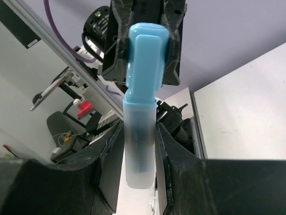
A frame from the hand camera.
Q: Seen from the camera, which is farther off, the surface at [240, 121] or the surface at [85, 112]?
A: the surface at [85, 112]
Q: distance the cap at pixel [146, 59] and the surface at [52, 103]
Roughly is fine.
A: 2870 mm
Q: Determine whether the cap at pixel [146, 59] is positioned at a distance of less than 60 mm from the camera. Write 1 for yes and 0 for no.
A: 0
